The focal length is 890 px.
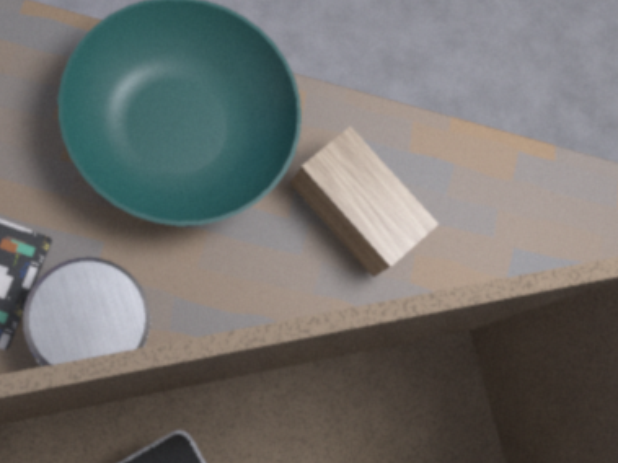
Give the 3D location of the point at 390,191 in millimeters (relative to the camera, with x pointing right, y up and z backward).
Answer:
(58, 29, -657)

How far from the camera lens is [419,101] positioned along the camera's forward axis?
177.9 cm

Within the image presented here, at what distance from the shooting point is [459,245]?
0.703 metres

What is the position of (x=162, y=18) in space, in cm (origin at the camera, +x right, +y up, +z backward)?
(-11.0, 16.0, -66.0)

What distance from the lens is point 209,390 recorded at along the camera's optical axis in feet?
2.047

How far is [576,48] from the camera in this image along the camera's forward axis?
1.893 m

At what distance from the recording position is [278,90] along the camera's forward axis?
26.32 inches

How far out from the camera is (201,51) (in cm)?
67.8

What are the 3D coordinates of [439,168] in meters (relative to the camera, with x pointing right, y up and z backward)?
(0.101, 0.049, -0.715)

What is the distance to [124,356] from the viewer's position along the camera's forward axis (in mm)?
404

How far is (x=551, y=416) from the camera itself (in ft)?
1.936

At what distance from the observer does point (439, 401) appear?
662 mm
